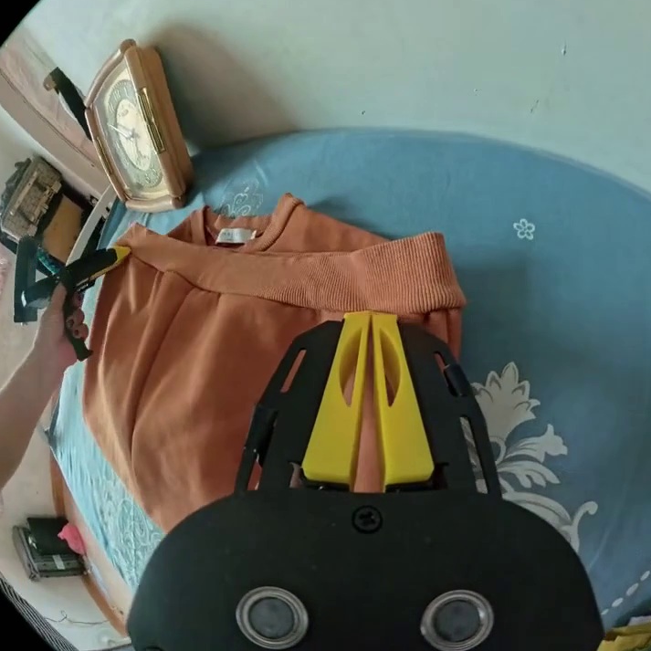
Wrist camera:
camera-to-pixel (x=517, y=282) distance: 25.8 centimeters
orange long sleeve (x, y): (x=229, y=342)
pixel (x=540, y=496) camera depth: 18.7 centimeters
blue cover (x, y): (x=584, y=306)
